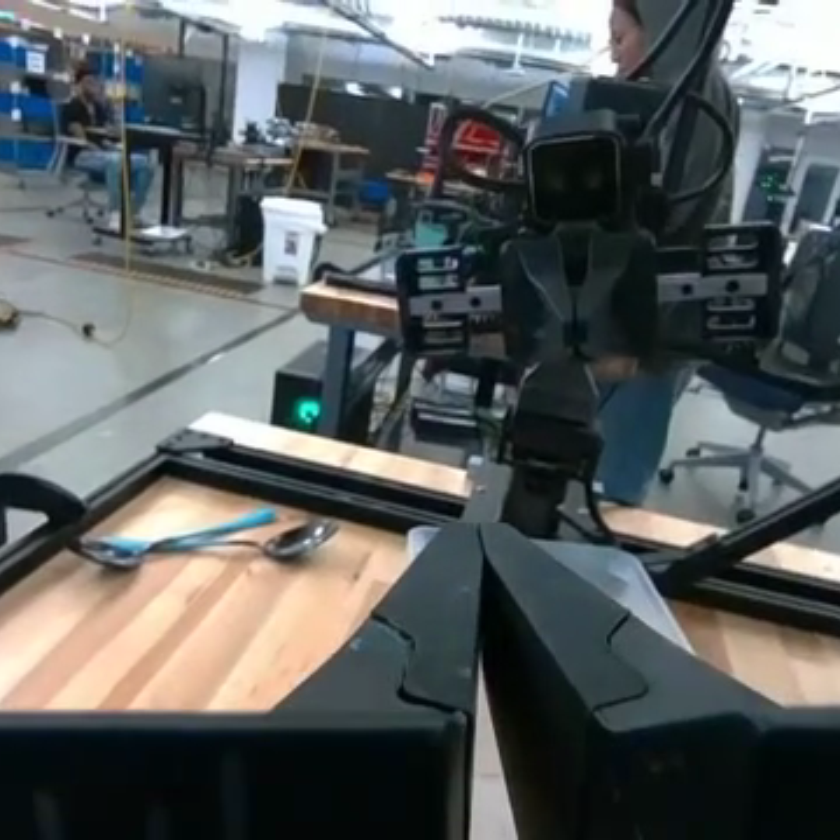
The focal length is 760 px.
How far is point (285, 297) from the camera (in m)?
5.308
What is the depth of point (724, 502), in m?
3.085
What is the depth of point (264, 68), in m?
5.241
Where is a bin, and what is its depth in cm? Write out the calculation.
Position in the image: (295, 218)
Edges: (294, 199), (294, 281)
Span in the image = 281 - 199 = 82 px
Physical span: about 55.1 cm
Depth = focal length * physical span / span in the image = 760 * 55.1 / 82 = 510.7 cm
